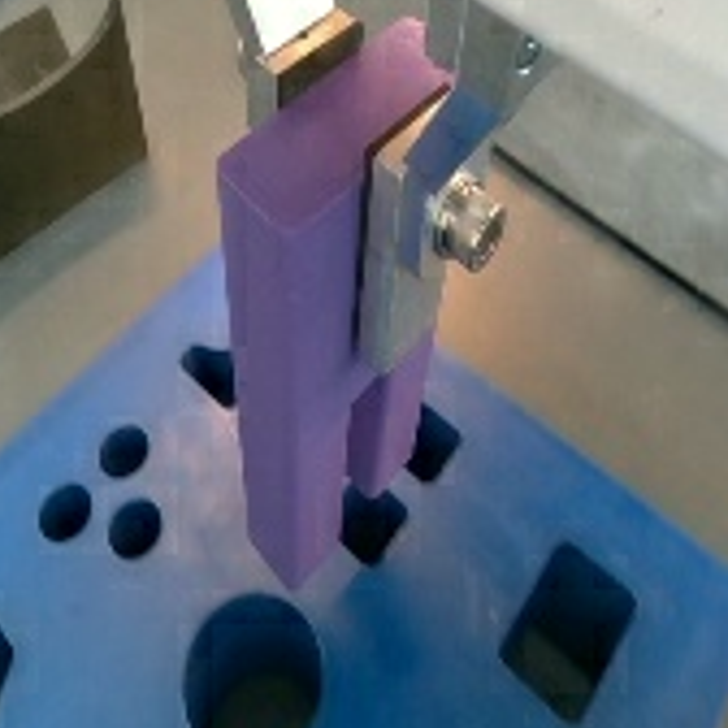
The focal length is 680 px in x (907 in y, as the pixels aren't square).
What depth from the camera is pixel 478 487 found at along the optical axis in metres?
0.239

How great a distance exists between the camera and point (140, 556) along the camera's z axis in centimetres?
24.1

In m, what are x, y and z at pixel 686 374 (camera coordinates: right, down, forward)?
(0.153, 0.004, 0.336)

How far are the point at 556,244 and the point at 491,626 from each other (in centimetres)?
21.0

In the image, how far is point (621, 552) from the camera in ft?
0.750

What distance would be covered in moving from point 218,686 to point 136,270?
0.193 m

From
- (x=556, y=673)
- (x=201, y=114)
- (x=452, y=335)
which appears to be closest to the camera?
(x=556, y=673)

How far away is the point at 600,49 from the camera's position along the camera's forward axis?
7.1cm

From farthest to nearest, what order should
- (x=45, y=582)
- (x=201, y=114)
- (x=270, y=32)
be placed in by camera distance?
(x=201, y=114) > (x=45, y=582) > (x=270, y=32)

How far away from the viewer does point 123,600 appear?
21.1cm

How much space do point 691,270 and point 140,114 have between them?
1.021ft

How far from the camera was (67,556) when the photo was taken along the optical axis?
218 mm

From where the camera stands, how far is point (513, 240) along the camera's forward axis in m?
0.382

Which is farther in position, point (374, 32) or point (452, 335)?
point (374, 32)

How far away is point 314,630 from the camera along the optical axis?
20.9 centimetres

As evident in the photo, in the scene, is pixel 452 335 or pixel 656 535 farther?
pixel 452 335

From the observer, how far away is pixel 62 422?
0.810ft

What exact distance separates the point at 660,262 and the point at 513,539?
19.4 centimetres

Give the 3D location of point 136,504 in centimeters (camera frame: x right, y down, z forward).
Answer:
(-8.0, 3.7, 23.2)

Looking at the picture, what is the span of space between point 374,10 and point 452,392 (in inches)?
10.98

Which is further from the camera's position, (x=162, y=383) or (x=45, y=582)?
(x=162, y=383)

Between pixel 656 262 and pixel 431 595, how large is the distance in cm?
22.5

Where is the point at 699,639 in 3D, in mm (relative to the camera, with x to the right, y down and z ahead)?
(103, 64, 214)
